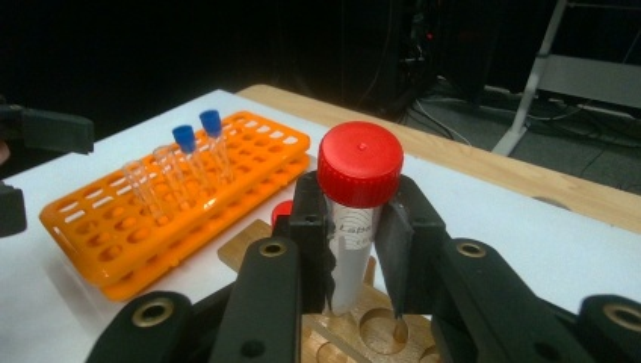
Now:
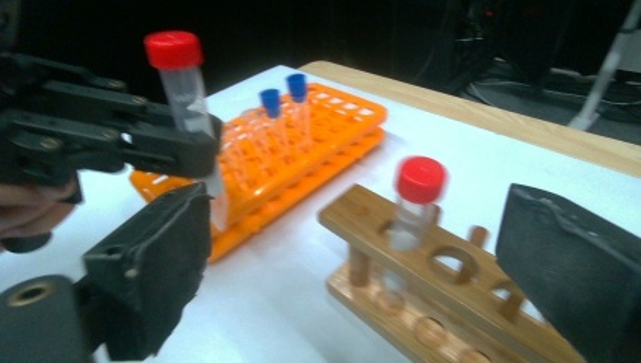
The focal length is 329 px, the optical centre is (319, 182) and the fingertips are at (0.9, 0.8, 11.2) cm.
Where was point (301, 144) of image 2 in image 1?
[223, 175]
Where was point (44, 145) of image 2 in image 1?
out of view
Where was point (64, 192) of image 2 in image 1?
out of view
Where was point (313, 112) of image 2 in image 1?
[238, 142]
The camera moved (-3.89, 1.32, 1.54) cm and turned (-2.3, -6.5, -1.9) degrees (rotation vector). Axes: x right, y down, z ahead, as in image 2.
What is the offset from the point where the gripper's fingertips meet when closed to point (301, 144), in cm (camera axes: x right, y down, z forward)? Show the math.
Same point in image 1: (223, 175)
Lens distortion: small
Without the rotation = (223, 175) rotated by (2.3, 6.5, 1.9) degrees = (263, 160)
Parallax in x = 263 - 301 = -38 px
Pixels from centre = 263 - 319 = -56 px
Depth = (focal length * move right - pixels from centre * move ahead) / parallax = (329 * (-3.89) - (-56) * 1.54) / (-38) = (-1279.81 - (-86.24)) / (-38) = -1193.57 / (-38) = 31.4 cm
Right of the camera = (x - centre x) * depth / focal length = (301 - 319) * 31.4 / 329 = -1.7 cm
Down from the camera = (y - centre y) * depth / focal length = (144 - 182) * 31.4 / 329 = -3.6 cm
From the fingertips = (right, down, depth) - fingertips = (-1.7, -3.6, 31.4) - (0.9, 0.8, 11.2) = (-2.6, -4.4, 20.2) cm
Between the fingers? no
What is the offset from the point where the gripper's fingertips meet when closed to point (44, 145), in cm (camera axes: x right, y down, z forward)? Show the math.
Same point in image 1: out of view, so can't triangulate
Depth by eye ≈ 13.2 cm
Right of the camera = (x - centre x) * depth / focal length = (44 - 319) * 13.2 / 329 = -11.0 cm
Down from the camera = (y - centre y) * depth / focal length = (145 - 182) * 13.2 / 329 = -1.5 cm
From the fingertips = (right, down, depth) - fingertips = (-11.0, -1.5, 13.2) - (0.9, 0.8, 11.2) = (-11.9, -2.3, 2.0) cm
Between the fingers? no
